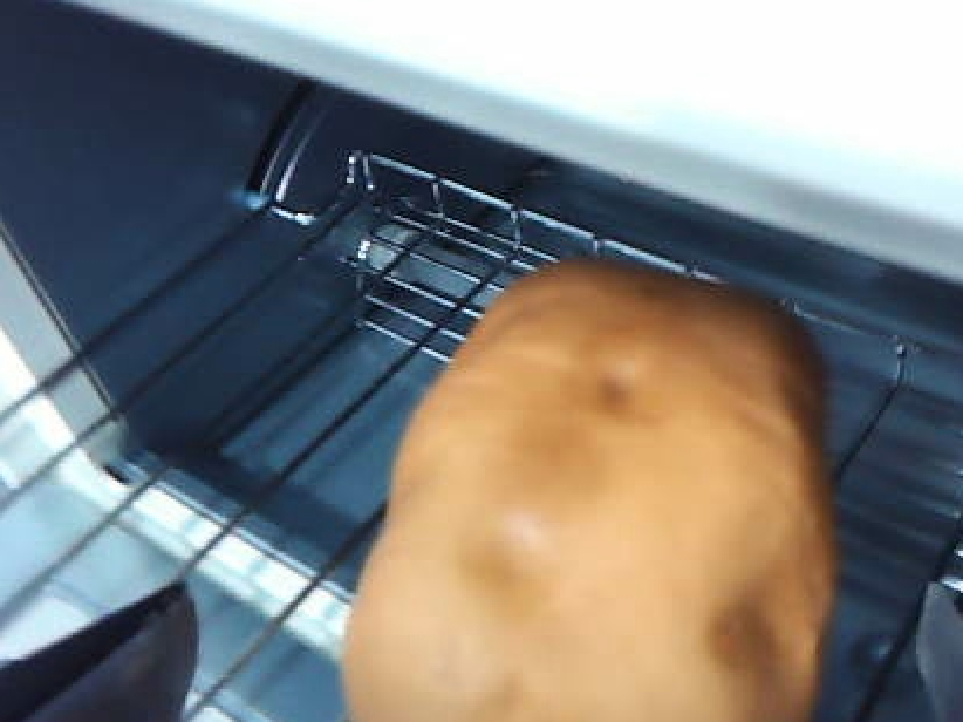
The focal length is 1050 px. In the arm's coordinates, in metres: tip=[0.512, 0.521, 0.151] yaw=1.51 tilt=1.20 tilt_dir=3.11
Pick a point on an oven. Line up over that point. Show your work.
Oven: at (868, 59)
Where the gripper would land: (577, 610)
Error right in the image ≈ 0.025 m
Error up in the image ≈ -0.010 m (measured parallel to the ground, though from here the point appears above the landing spot)
Image right, in the arm's axes = (cos(yaw), sin(yaw)) = (cos(1.51), sin(1.51)) = (0.061, 0.998)
Image up, in the arm's axes = (-sin(yaw), cos(yaw)) = (-0.998, 0.061)
Move = error right · image right + error up · image up = 0.025 · (0.061, 0.998) + (-0.010) · (-0.998, 0.061) = (0.012, 0.024) m
New position = tip + move = (0.512, 0.521) + (0.012, 0.024) = (0.524, 0.545) m
Length of the move = √(0.012² + 0.024²) = 0.027 m
Already lined up (within 0.02 m)? 0.027 ≥ 0.02, so no
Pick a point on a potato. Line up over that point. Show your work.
Potato: at (596, 561)
Where the gripper would land: (577, 610)
Error right in the image ≈ 0.003 m
Error up in the image ≈ -0.005 m (measured parallel to the ground, though from here the point appears above the landing spot)
Image right, in the arm's axes = (cos(yaw), sin(yaw)) = (cos(1.51), sin(1.51)) = (0.061, 0.998)
Image up, in the arm's axes = (-sin(yaw), cos(yaw)) = (-0.998, 0.061)
Move = error right · image right + error up · image up = 0.003 · (0.061, 0.998) + (-0.005) · (-0.998, 0.061) = (0.005, 0.003) m
New position = tip + move = (0.512, 0.521) + (0.005, 0.003) = (0.517, 0.524) m
Length of the move = √(0.005² + 0.003²) = 0.006 m
Already lined up (within 0.02 m)? 0.006 < 0.02, so yes
